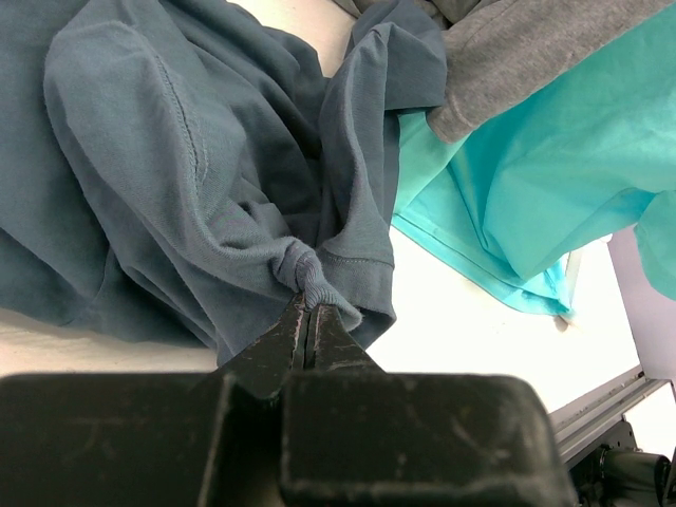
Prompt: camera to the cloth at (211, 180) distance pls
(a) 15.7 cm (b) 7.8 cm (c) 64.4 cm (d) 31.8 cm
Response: (a)

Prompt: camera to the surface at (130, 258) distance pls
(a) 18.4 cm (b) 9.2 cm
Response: (a)

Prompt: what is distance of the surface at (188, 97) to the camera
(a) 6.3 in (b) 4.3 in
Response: (a)

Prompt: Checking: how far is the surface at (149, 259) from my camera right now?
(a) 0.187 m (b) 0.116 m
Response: (a)

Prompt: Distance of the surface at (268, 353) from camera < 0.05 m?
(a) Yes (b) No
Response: (b)

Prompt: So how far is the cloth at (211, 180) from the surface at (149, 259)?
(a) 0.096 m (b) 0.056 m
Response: (b)

